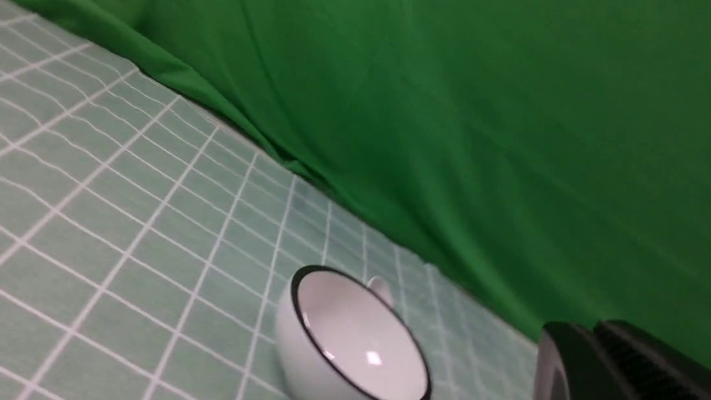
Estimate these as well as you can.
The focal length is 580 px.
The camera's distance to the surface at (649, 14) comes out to 0.609 m.
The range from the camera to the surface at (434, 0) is 0.597 m.
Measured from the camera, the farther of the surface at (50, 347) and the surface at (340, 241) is the surface at (340, 241).
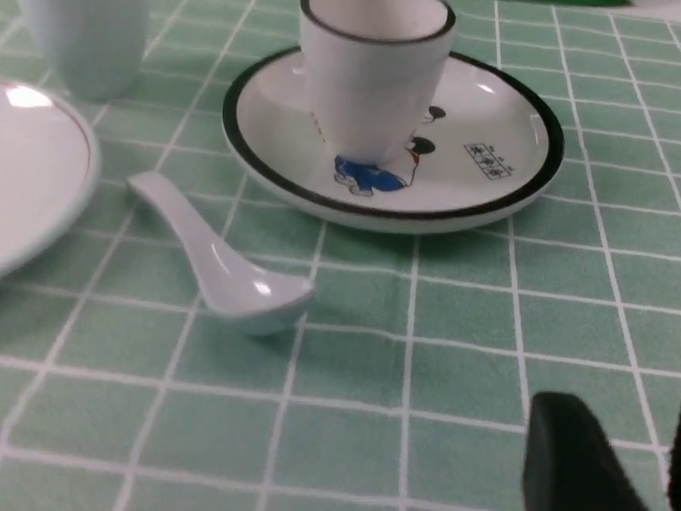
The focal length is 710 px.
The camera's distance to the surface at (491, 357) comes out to 0.299 m.
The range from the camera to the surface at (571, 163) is 0.414 m.
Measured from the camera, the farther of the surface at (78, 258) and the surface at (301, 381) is the surface at (78, 258).
